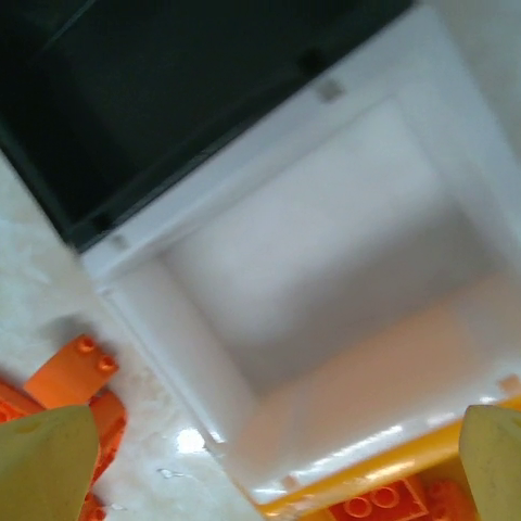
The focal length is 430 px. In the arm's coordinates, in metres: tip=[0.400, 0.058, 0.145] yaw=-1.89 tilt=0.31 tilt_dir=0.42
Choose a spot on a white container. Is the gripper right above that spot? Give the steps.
White container: pixel (342, 284)
Where the gripper would land: (331, 277)
Error right in the image: about 0.005 m
Error up in the image: about -0.003 m
Image right, in the arm's axes = (cos(yaw), sin(yaw)) = (cos(-1.89), sin(-1.89)) = (-0.314, -0.949)
Image up, in the arm's axes = (-sin(yaw), cos(yaw)) = (0.949, -0.314)
Move = error right * image right + error up * image up = 0.005 * (-0.314, -0.949) + (-0.003) * (0.949, -0.314) = (-0.004, -0.004) m
Target = tip + move = (0.400, 0.058) + (-0.004, -0.004) = (0.396, 0.054) m
Distance to move = sqrt((-0.004)^2 + (-0.004)^2) = 0.006 m
Lined up (within 0.02 m)? 0.006 < 0.02, so yes
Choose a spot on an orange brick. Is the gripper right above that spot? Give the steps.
Orange brick: pixel (81, 368)
Where the gripper would land: (331, 277)
Error right in the image: about -0.140 m
Error up in the image: about -0.057 m
Image right, in the arm's axes = (cos(yaw), sin(yaw)) = (cos(-1.89), sin(-1.89)) = (-0.314, -0.949)
Image up, in the arm's axes = (-sin(yaw), cos(yaw)) = (0.949, -0.314)
Move = error right * image right + error up * image up = -0.140 * (-0.314, -0.949) + (-0.057) * (0.949, -0.314) = (-0.010, 0.151) m
Target = tip + move = (0.400, 0.058) + (-0.010, 0.151) = (0.390, 0.209) m
Distance to move = sqrt((-0.010)^2 + 0.151^2) = 0.151 m
Lined up (within 0.02 m)? 0.151 >= 0.02, so no
